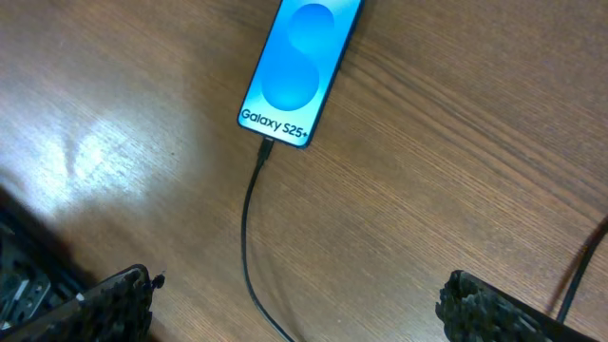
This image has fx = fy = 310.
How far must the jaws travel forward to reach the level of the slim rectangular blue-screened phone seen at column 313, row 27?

24.0 centimetres

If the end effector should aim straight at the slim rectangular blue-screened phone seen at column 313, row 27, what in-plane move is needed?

Right: 1.0 centimetres, up: 7.4 centimetres

